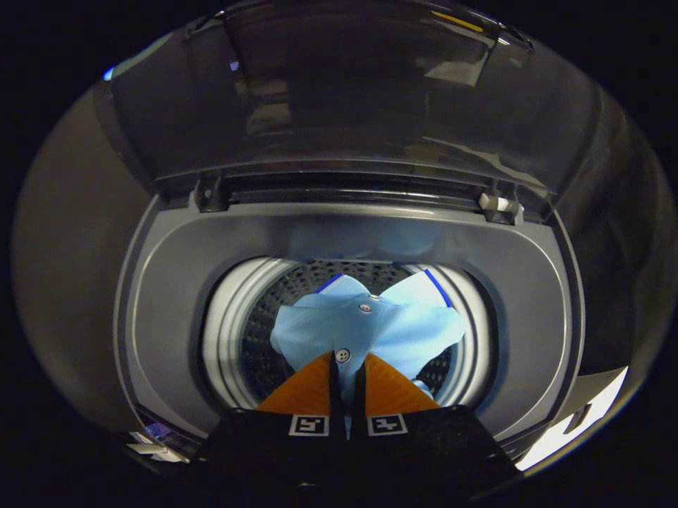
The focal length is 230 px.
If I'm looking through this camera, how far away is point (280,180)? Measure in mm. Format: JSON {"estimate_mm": 179}
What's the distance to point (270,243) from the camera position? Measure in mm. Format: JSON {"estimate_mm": 198}
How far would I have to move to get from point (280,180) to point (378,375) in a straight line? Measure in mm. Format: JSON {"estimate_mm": 178}
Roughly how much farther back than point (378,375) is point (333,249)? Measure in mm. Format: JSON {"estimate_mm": 97}
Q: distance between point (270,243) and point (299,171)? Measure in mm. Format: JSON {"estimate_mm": 78}
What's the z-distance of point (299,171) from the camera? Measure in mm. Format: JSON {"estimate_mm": 167}
